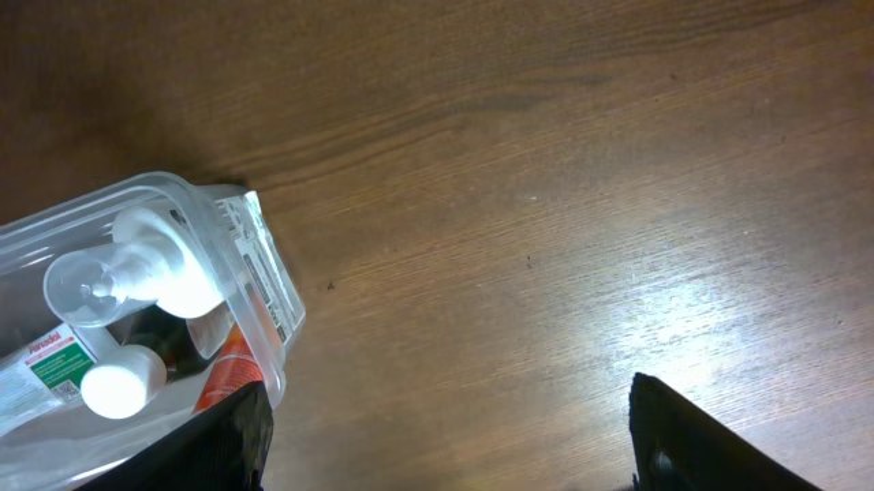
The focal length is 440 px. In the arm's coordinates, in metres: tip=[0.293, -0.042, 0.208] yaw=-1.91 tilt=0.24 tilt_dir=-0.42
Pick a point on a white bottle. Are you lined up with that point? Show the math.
White bottle: pixel (107, 280)
Spot straight below the gripper: (428, 234)
Error right in the image ~ -0.124 m
Error up in the image ~ 0.006 m (measured in the arm's xy plane; from this camera angle, the point appears below the landing spot)
Image right, in the arm's axes = (cos(yaw), sin(yaw)) = (cos(-1.91), sin(-1.91)) = (-0.333, -0.943)
Image up, in the arm's axes = (-sin(yaw), cos(yaw)) = (0.943, -0.333)
Move = error right * image right + error up * image up = -0.124 * (-0.333, -0.943) + 0.006 * (0.943, -0.333) = (0.047, 0.115) m
New position = tip + move = (0.293, -0.042) + (0.047, 0.115) = (0.340, 0.073) m
Distance to move = sqrt(0.047**2 + 0.115**2) = 0.124 m
Lined up (within 0.02 m)? 0.124 >= 0.02, so no
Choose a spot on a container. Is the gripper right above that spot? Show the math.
Container: pixel (71, 443)
Spot straight below the gripper: (428, 234)
Error right in the image ~ -0.276 m
Error up in the image ~ -0.164 m
Image right, in the arm's axes = (cos(yaw), sin(yaw)) = (cos(-1.91), sin(-1.91)) = (-0.333, -0.943)
Image up, in the arm's axes = (-sin(yaw), cos(yaw)) = (0.943, -0.333)
Move = error right * image right + error up * image up = -0.276 * (-0.333, -0.943) + (-0.164) * (0.943, -0.333) = (-0.063, 0.315) m
New position = tip + move = (0.293, -0.042) + (-0.063, 0.315) = (0.230, 0.273) m
Distance to move = sqrt((-0.063)**2 + 0.315**2) = 0.321 m
Lined up (within 0.02 m)? 0.321 >= 0.02, so no
